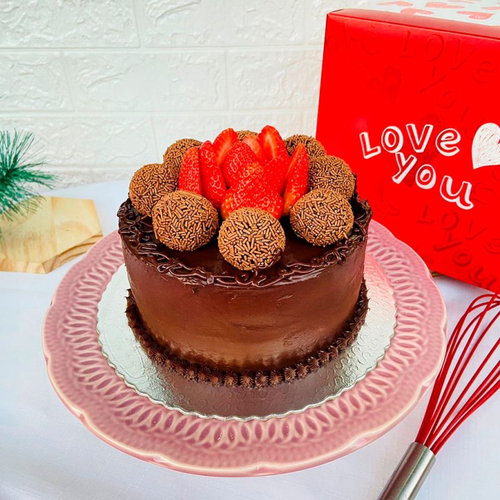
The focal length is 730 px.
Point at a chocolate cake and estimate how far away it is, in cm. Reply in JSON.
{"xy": [264, 285], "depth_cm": 42.0}
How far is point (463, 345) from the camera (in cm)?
50.7
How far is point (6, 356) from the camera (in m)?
0.50
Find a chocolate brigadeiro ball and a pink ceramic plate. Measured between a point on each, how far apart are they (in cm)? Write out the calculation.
Chocolate brigadeiro ball: pixel (184, 220), depth ≈ 43.0 cm
Pink ceramic plate: pixel (243, 437), depth ≈ 42.5 cm
Gap in the image plane ≈ 13.0 cm
Depth gap = 43.0 - 42.5 = 0.5 cm
Total distance = sqrt(gap in the image plane^2 + depth gap^2) = sqrt(13.0^2 + 0.5^2) = 13.0 cm
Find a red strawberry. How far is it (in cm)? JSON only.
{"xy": [296, 178], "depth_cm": 46.8}
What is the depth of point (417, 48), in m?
0.50
